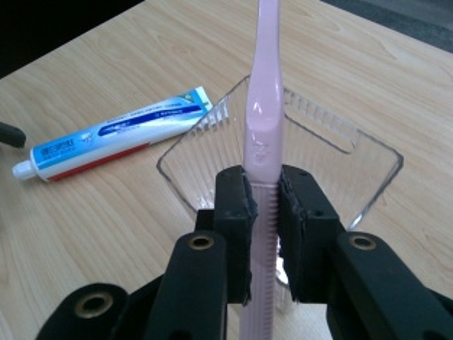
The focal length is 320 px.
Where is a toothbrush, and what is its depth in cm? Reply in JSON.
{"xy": [262, 141], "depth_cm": 9.7}
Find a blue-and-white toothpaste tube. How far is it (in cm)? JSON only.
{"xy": [122, 135], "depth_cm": 31.5}
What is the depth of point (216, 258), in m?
0.065
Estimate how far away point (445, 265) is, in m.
0.238
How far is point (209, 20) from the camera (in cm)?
45.4
